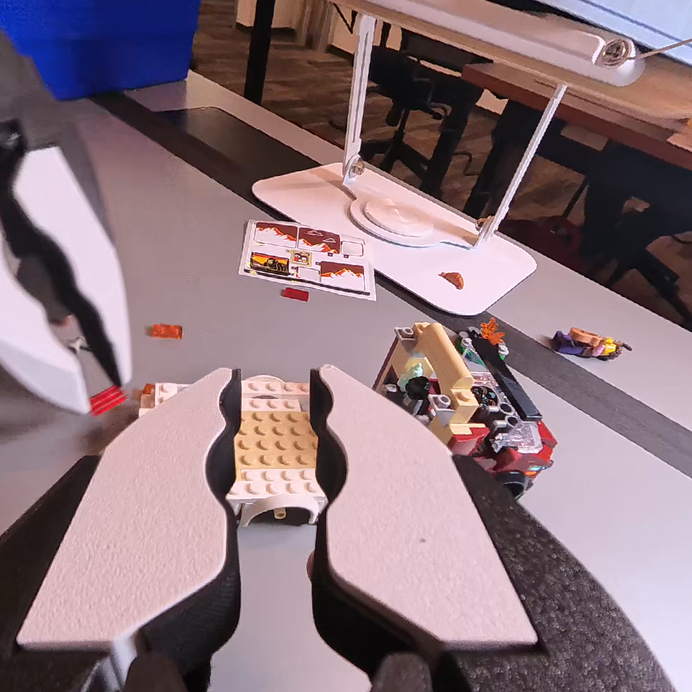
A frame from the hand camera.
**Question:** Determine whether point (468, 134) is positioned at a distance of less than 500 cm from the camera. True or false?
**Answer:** true

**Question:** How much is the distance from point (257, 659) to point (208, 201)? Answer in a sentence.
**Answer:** As the crow flies, point (257, 659) to point (208, 201) is 34.7 cm.

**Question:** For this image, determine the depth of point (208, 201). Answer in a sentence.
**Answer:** Point (208, 201) has a depth from the camera of 40.2 cm.

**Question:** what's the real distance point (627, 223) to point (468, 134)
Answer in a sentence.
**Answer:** Point (627, 223) and point (468, 134) sit about 231.4 cm from each other.

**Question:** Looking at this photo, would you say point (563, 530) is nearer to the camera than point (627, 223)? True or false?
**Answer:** true

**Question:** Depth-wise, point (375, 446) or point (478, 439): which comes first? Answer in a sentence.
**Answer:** Of the two, point (375, 446) and point (478, 439), the one nearest the camera is point (375, 446).

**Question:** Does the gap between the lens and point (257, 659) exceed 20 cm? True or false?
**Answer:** false

